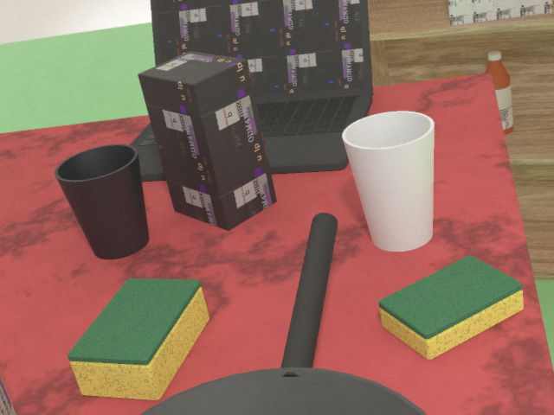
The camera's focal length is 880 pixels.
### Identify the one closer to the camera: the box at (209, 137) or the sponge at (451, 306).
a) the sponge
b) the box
a

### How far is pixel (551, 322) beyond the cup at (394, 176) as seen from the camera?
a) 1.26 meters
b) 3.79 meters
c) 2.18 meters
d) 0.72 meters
a

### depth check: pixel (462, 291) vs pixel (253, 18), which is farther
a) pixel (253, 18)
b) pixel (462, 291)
a

